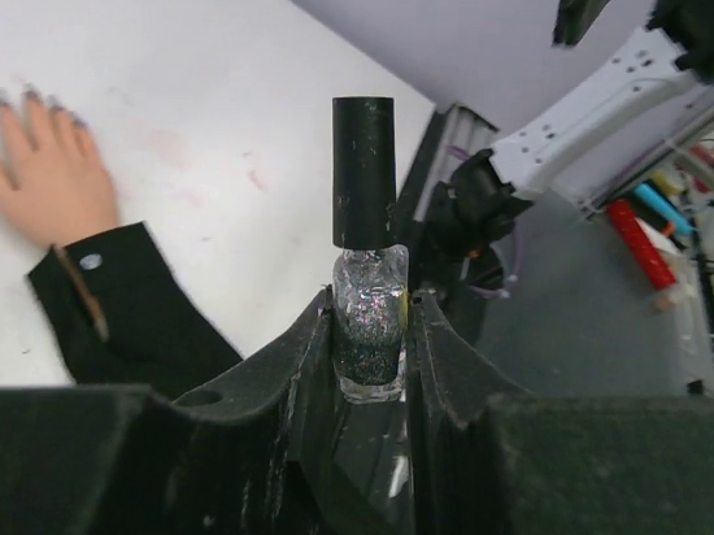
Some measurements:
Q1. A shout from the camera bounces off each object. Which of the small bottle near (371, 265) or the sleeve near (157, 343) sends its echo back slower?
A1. The sleeve.

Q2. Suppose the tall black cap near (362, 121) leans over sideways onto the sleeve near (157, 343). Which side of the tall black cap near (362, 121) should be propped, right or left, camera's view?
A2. Left.

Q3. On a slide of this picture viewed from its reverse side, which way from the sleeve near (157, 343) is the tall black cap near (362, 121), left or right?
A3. Left.

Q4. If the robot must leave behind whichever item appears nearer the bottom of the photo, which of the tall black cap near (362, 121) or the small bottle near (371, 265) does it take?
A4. The tall black cap.

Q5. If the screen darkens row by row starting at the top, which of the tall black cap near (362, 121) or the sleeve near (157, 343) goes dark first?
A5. The tall black cap.

